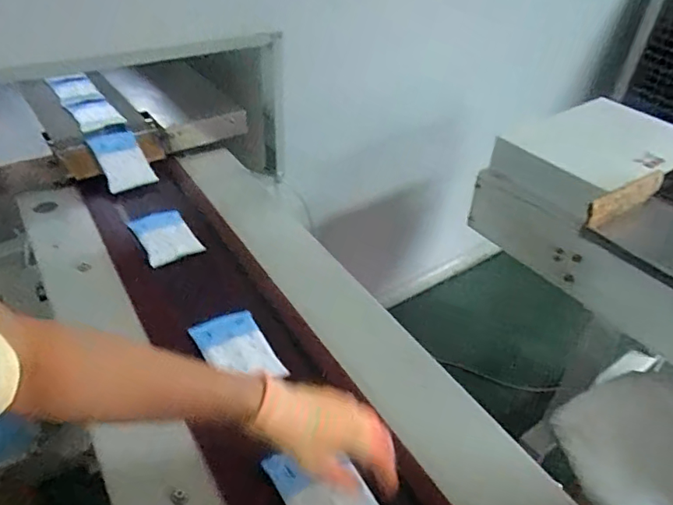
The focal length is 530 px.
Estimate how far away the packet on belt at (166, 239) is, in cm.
88.9
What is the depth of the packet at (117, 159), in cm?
100.9
